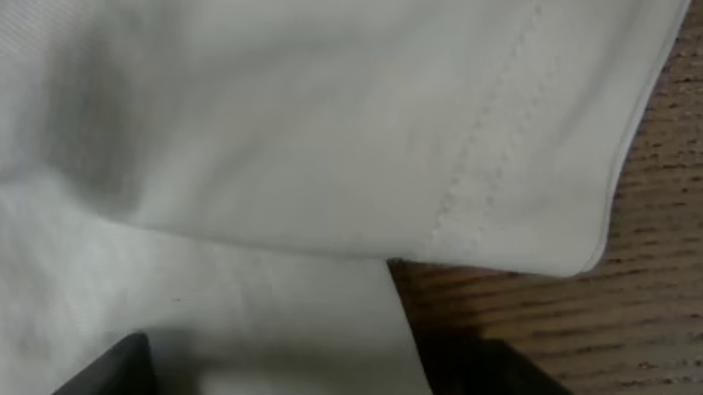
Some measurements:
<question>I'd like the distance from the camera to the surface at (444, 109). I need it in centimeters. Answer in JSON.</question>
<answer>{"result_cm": 8.7}</answer>
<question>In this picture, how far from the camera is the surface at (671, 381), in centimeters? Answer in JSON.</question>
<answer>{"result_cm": 10.3}</answer>
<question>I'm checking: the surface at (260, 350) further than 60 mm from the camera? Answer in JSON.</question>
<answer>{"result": true}</answer>
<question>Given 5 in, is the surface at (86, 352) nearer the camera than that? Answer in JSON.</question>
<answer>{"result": true}</answer>
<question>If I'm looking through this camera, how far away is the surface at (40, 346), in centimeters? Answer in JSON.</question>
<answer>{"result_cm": 9.7}</answer>
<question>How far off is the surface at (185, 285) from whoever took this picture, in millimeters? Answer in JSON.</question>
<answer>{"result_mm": 94}</answer>
